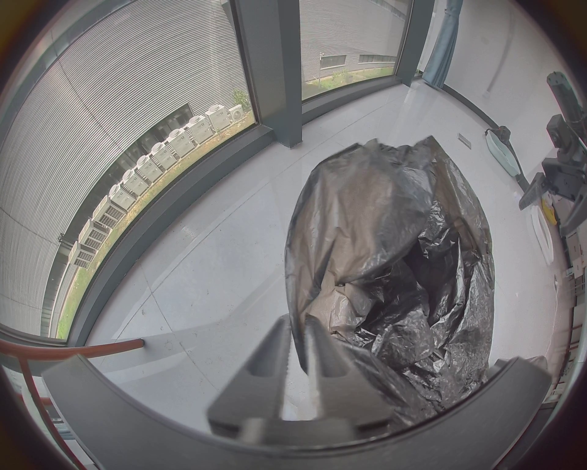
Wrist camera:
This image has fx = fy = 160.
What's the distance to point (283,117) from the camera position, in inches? Around 16.4 in.
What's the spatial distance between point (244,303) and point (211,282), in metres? Around 0.103 m.
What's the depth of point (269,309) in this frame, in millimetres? Around 339 mm.
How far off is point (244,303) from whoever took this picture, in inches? Around 13.6 in.
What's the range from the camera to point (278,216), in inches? Around 16.7 in.
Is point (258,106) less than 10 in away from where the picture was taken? No.
